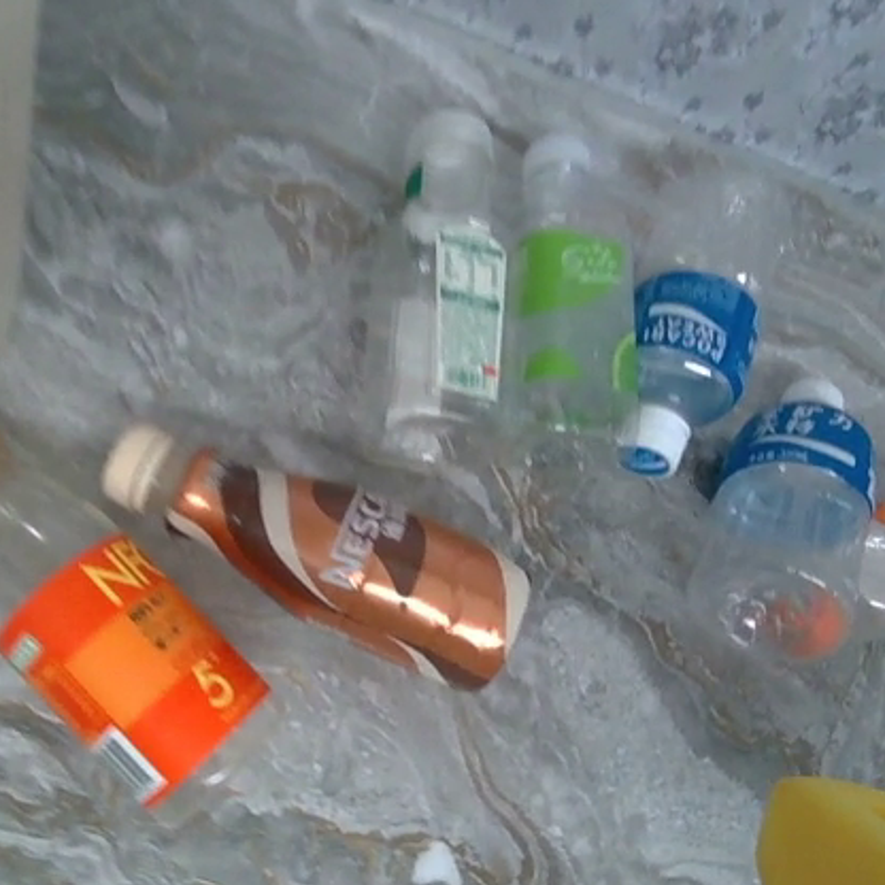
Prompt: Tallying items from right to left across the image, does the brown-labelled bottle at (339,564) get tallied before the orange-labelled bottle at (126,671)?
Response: yes

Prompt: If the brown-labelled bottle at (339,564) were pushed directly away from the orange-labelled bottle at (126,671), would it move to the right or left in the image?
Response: right

